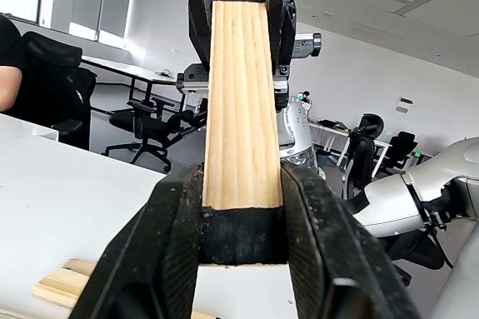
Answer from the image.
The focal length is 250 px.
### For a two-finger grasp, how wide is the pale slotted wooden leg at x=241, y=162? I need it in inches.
Maybe 1.1 in.

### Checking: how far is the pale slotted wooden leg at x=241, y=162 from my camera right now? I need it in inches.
Estimated at 3.6 in.

